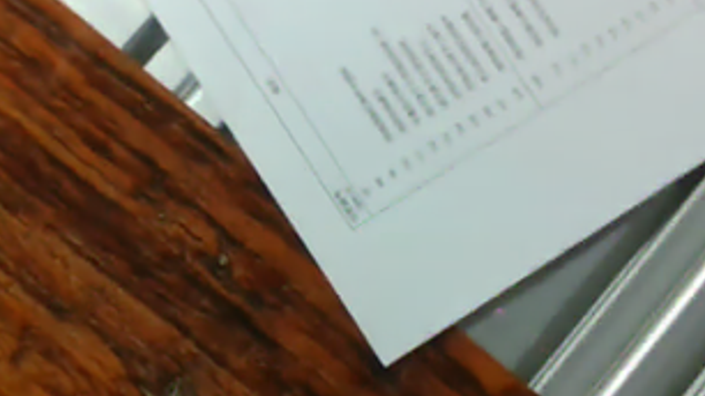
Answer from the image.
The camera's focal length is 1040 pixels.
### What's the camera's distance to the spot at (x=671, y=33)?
351 mm.

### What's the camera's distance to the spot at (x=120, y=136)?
322 mm.

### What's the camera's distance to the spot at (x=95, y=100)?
323 mm.

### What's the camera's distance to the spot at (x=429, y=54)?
339 mm.

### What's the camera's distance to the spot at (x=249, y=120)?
327 mm.

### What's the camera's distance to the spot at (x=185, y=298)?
318 mm.

